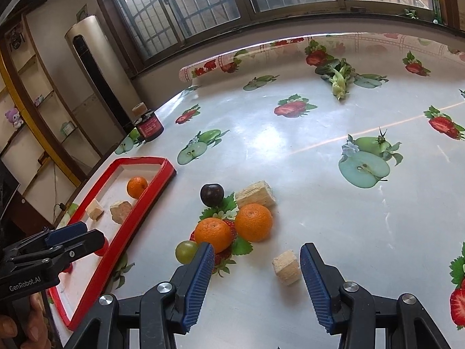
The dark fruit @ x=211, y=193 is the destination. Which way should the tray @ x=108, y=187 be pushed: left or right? right
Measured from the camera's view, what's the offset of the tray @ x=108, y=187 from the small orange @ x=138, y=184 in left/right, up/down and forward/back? left: 5.5 inches, then down: 0.0 inches, then forward: 3.5 inches
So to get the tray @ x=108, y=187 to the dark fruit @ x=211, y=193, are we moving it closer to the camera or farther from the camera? closer
